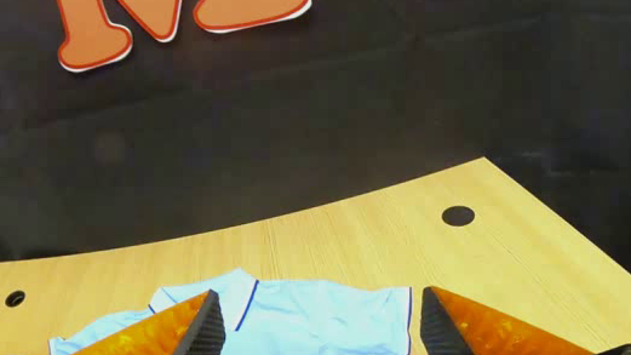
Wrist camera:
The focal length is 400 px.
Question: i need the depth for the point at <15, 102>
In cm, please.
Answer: Approximately 42.8 cm

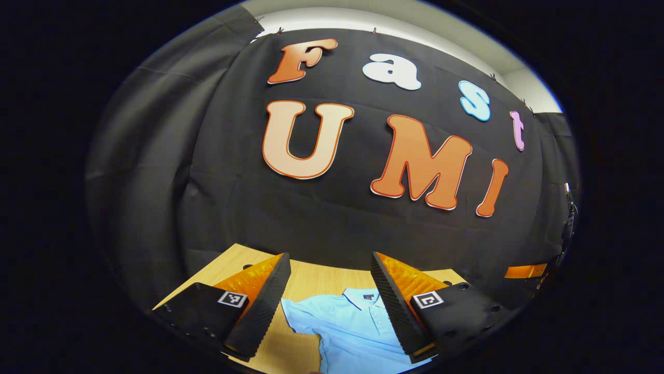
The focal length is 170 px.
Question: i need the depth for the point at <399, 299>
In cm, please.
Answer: Approximately 7.3 cm

